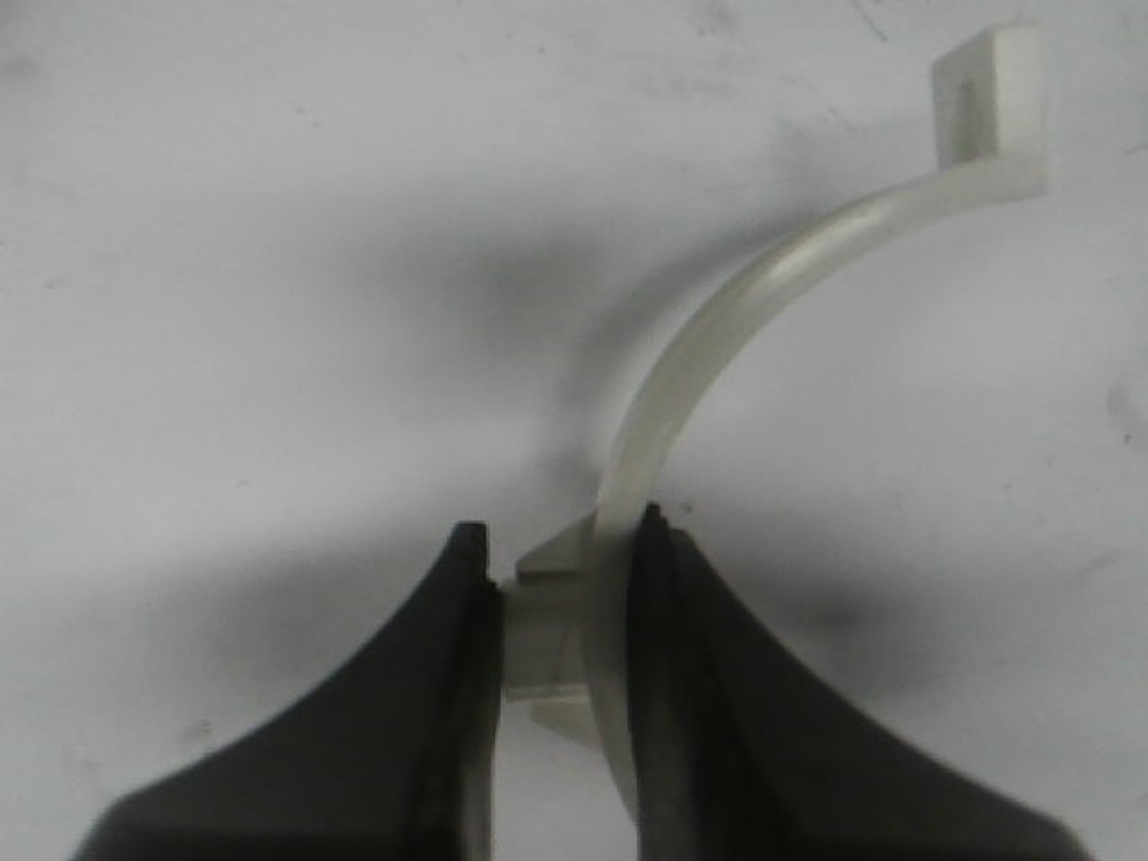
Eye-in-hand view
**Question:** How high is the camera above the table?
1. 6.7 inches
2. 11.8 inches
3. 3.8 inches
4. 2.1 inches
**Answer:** 1.

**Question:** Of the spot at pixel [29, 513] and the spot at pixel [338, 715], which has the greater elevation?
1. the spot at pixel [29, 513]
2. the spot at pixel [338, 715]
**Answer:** 2.

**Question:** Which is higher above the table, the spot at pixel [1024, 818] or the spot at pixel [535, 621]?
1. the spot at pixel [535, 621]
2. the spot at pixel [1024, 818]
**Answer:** 2.

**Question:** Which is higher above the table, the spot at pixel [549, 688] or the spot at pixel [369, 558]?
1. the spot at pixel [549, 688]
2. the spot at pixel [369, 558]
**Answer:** 1.

